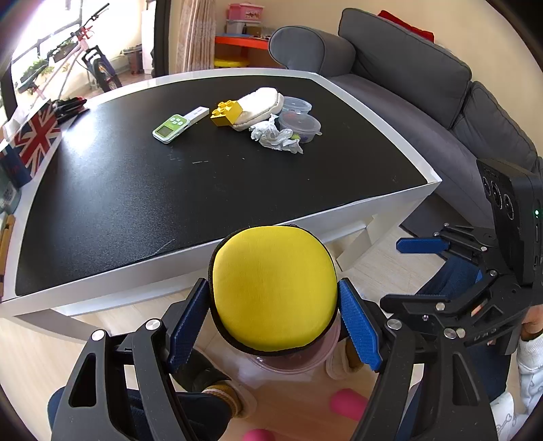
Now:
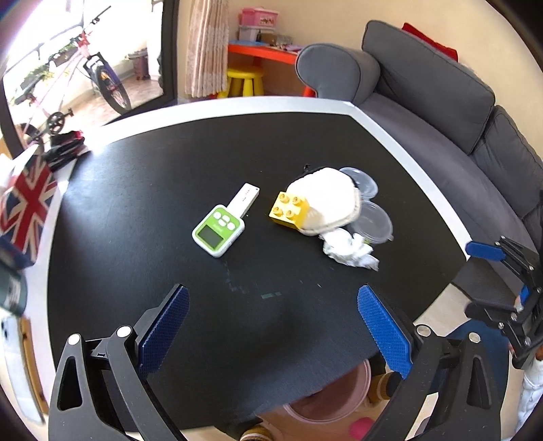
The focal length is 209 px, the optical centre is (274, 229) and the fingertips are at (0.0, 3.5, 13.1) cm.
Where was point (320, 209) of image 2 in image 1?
[250, 110]
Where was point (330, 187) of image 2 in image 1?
[260, 96]
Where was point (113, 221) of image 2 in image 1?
[99, 138]
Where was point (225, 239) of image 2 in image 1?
[174, 130]
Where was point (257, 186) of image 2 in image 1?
[208, 107]
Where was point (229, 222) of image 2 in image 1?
[180, 121]
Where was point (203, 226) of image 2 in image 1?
[161, 127]
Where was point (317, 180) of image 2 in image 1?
[252, 95]
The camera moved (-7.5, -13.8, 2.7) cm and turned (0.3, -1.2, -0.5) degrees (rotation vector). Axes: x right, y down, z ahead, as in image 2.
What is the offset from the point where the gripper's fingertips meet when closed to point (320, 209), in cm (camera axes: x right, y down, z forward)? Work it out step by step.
In image 1: (250, 110)
Lens distortion: too large to triangulate
Depth by eye ≈ 22.0 cm
Right of the camera ≈ 5.0 cm
Down from the camera ≈ -2.2 cm
Offset = (right, down, depth) − fingertips = (5.0, -2.2, 22.0) − (0.0, 3.5, 13.1) = (5.0, -5.7, 8.9) cm
Between the fingers? no
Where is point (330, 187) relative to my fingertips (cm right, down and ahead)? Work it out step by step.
In image 1: (260, 96)
Lens distortion: too large to triangulate
Depth by eye ≈ 22.3 cm
Right of the camera ≈ 6.3 cm
Down from the camera ≈ -4.8 cm
Offset = (right, down, depth) − fingertips = (6.3, -4.8, 22.3) − (0.0, 3.5, 13.1) = (6.3, -8.3, 9.2) cm
Between the fingers? no
